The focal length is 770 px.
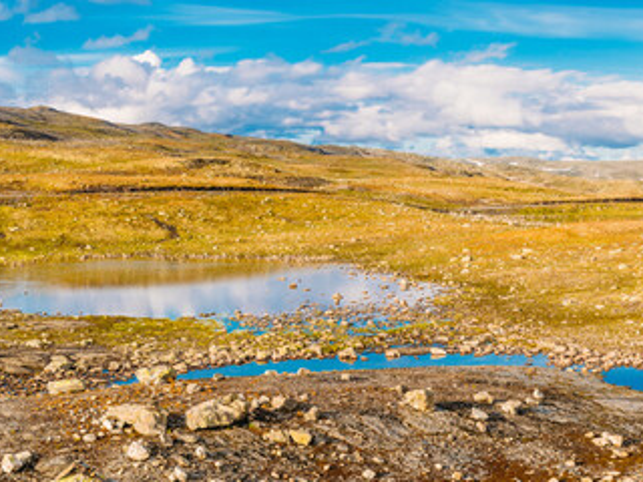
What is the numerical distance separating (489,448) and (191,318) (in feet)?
74.9

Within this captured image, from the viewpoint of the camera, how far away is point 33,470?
18.5 m

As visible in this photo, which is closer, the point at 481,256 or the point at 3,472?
the point at 3,472

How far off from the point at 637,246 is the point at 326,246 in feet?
90.5

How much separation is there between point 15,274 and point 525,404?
4549cm

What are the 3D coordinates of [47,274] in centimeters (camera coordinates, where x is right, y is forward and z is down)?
(-2234, 5992, 271)

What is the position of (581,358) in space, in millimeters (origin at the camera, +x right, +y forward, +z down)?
(11021, 35048, 5076)

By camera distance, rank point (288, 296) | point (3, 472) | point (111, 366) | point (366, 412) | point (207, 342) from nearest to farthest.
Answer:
point (3, 472)
point (366, 412)
point (111, 366)
point (207, 342)
point (288, 296)

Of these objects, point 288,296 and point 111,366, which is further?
point 288,296

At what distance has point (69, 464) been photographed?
61.3 ft

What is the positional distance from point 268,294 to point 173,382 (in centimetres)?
2612

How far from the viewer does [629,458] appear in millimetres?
23415

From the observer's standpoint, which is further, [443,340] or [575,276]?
[575,276]

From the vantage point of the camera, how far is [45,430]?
68.7ft

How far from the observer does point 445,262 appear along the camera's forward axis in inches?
2551

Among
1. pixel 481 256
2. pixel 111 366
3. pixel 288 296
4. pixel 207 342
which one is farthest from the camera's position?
pixel 481 256

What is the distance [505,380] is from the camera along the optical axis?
30097 mm

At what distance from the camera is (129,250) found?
7649 centimetres

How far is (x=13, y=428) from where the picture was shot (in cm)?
2088

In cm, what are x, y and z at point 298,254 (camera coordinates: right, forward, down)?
(-240, 7434, 127)

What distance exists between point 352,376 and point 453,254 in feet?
130

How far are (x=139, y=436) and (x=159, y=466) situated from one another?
184 centimetres

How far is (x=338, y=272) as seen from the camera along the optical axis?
63.4 m
